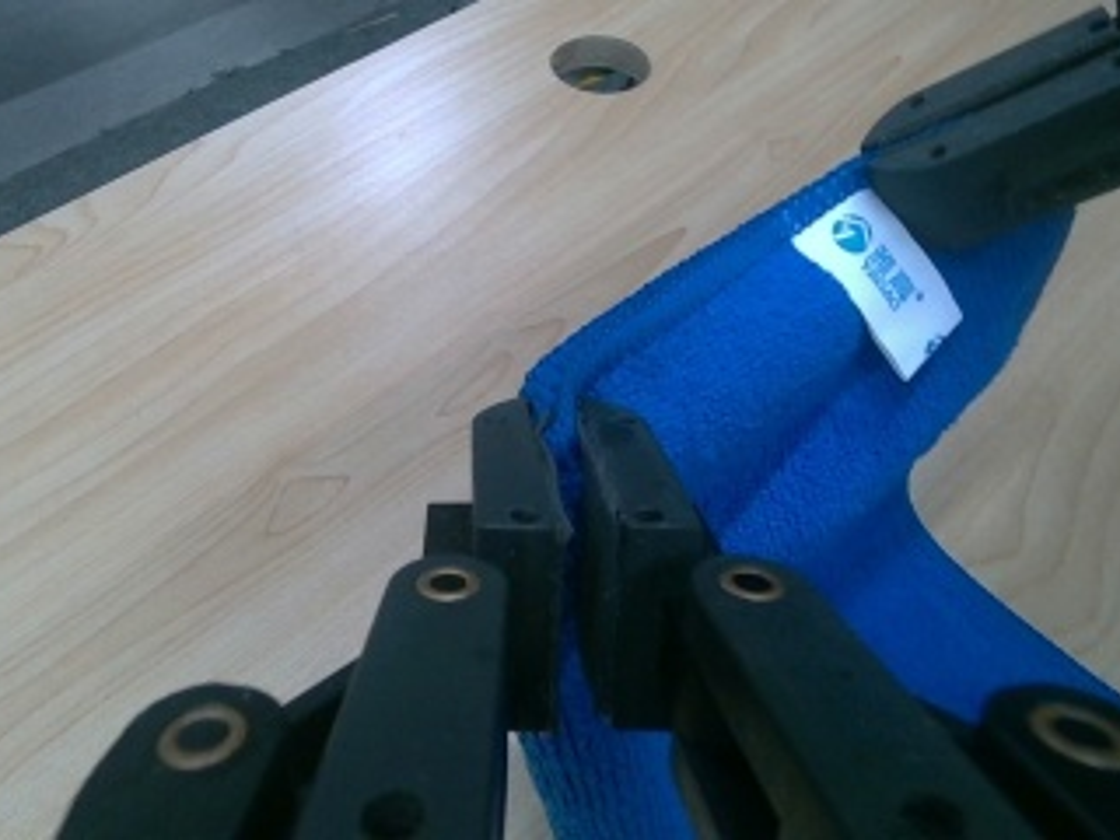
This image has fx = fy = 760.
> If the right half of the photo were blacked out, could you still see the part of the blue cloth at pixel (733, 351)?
no
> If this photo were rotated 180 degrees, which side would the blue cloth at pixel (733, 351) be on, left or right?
left
